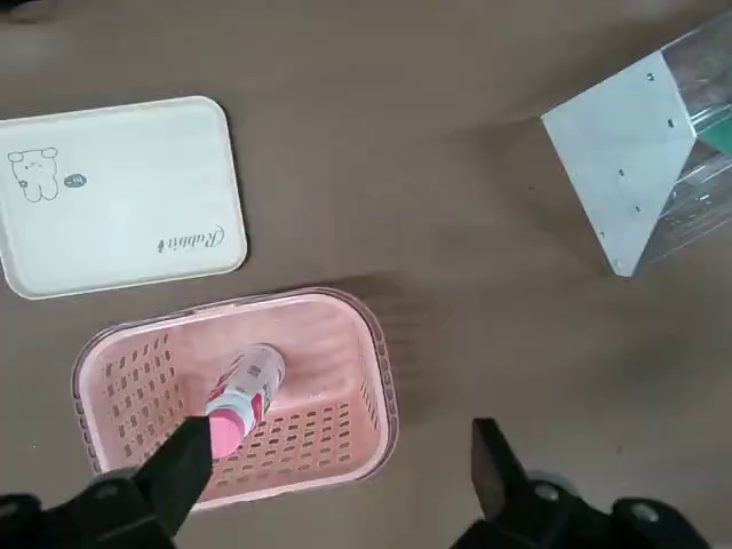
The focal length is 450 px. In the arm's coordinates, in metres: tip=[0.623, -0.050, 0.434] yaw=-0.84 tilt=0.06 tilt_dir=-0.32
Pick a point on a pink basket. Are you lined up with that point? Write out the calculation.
Pink basket: pixel (145, 374)
Going straight down, the gripper lands at: (348, 308)
Error right in the picture ≈ -0.236 m
Error up in the picture ≈ -0.092 m
Picture right, in the arm's axes = (cos(yaw), sin(yaw)) = (cos(-0.84), sin(-0.84)) = (0.667, -0.745)
Picture up, in the arm's axes = (-sin(yaw), cos(yaw)) = (0.745, 0.667)
Move = error right × picture right + error up × picture up = -0.236 × (0.667, -0.745) + (-0.092) × (0.745, 0.667) = (-0.226, 0.114) m
New position = tip + move = (0.623, -0.050) + (-0.226, 0.114) = (0.397, 0.064) m
Distance to move = √((-0.226)² + 0.114²) = 0.253 m
Lined up (within 0.02 m)? 0.253 ≥ 0.02, so no
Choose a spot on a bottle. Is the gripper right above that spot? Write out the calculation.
Bottle: pixel (237, 405)
Going straight down, the gripper lands at: (348, 308)
Error right in the picture ≈ -0.104 m
Error up in the picture ≈ -0.091 m
Picture right, in the arm's axes = (cos(yaw), sin(yaw)) = (cos(-0.84), sin(-0.84)) = (0.667, -0.745)
Picture up, in the arm's axes = (-sin(yaw), cos(yaw)) = (0.745, 0.667)
Move = error right × picture right + error up × picture up = -0.104 × (0.667, -0.745) + (-0.091) × (0.745, 0.667) = (-0.137, 0.017) m
New position = tip + move = (0.623, -0.050) + (-0.137, 0.017) = (0.486, -0.033) m
Distance to move = √((-0.137)² + 0.017²) = 0.138 m
Lined up (within 0.02 m)? 0.138 ≥ 0.02, so no
